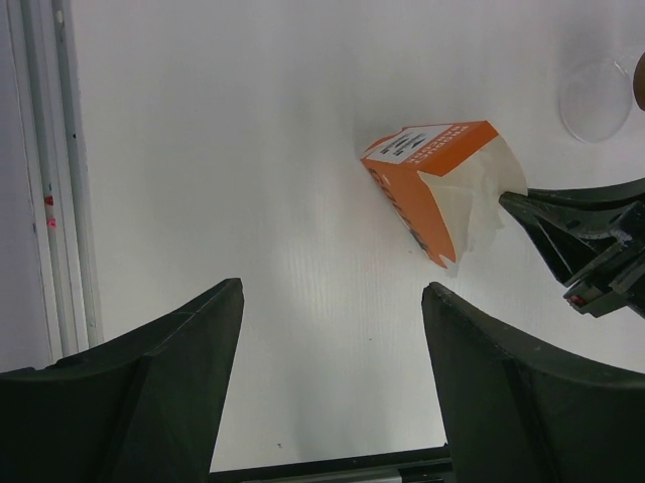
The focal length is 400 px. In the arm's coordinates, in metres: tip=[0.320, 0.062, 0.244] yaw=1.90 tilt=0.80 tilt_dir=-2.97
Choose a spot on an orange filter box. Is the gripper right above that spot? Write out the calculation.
Orange filter box: at (407, 187)
Where the gripper would land: (297, 243)
Gap right in the picture ≈ 0.074 m
Gap up in the picture ≈ 0.046 m
Picture right, in the arm's axes = (cos(yaw), sin(yaw)) = (cos(1.90), sin(1.90)) = (-0.323, 0.946)
Picture up, in the arm's axes = (-sin(yaw), cos(yaw)) = (-0.946, -0.323)
Move = gap right × picture right + gap up × picture up = 0.074 × (-0.323, 0.946) + 0.046 × (-0.946, -0.323) = (-0.067, 0.055) m
Target = tip + move = (0.320, 0.062) + (-0.067, 0.055) = (0.253, 0.117) m
Distance to move = √((-0.067)² + 0.055²) = 0.087 m
Lined up (within 0.02 m)? 0.087 ≥ 0.02, so no
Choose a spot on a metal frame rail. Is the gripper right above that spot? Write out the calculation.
Metal frame rail: at (46, 181)
Where the gripper would land: (297, 243)
Gap right in the picture ≈ -0.228 m
Gap up in the picture ≈ 0.060 m
Picture right, in the arm's axes = (cos(yaw), sin(yaw)) = (cos(1.90), sin(1.90)) = (-0.323, 0.946)
Picture up, in the arm's axes = (-sin(yaw), cos(yaw)) = (-0.946, -0.323)
Move = gap right × picture right + gap up × picture up = -0.228 × (-0.323, 0.946) + 0.060 × (-0.946, -0.323) = (0.017, -0.235) m
Target = tip + move = (0.320, 0.062) + (0.017, -0.235) = (0.337, -0.173) m
Distance to move = √(0.017² + (-0.235)²) = 0.236 m
Lined up (within 0.02 m)? 0.236 ≥ 0.02, so no
